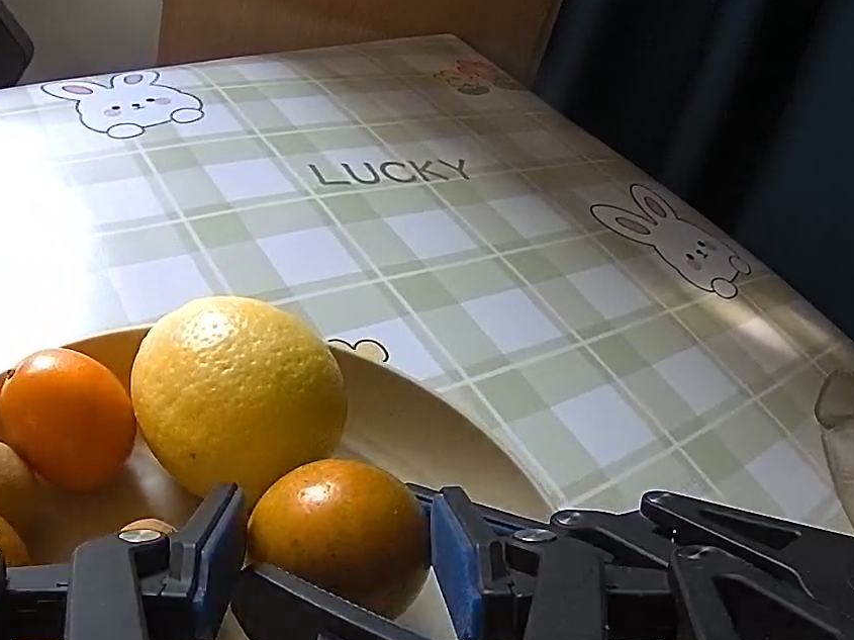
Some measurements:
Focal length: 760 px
[request] From this photo, how wide is the small orange at (66,409) in m? Leave out the unit.
[reply] 0.040
[request] I want to know how far the small orange at (66,409) is from the camera. I need it in m. Leave out the unit.
[reply] 0.191
